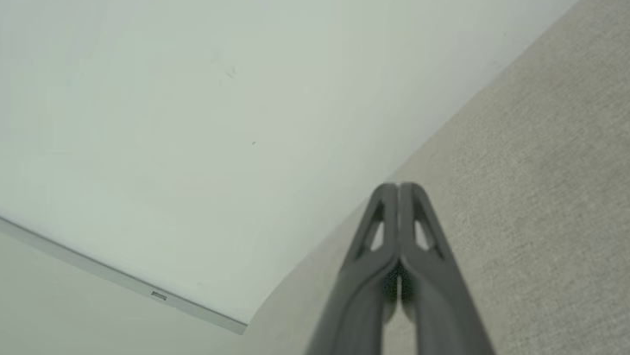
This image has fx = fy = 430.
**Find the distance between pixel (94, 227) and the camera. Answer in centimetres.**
107.0

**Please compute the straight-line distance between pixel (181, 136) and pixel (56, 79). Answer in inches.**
8.8

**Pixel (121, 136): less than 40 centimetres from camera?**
No.

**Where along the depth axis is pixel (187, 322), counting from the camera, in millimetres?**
1208

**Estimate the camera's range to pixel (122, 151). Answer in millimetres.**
885

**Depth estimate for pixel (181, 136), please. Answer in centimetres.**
82.5

